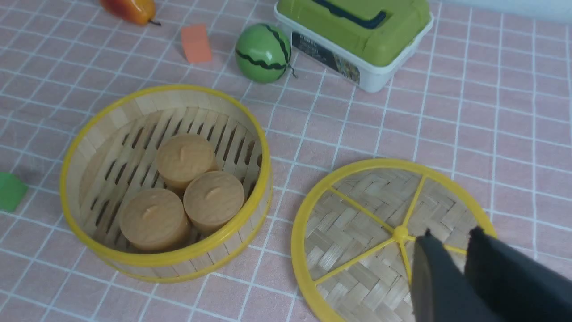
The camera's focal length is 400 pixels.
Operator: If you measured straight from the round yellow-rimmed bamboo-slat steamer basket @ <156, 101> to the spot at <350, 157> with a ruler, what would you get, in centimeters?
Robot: 25.9 centimeters
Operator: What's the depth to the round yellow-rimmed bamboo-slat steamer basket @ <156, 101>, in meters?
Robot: 0.514 meters
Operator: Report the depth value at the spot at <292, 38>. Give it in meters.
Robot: 0.622 meters
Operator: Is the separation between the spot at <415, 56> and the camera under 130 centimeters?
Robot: yes
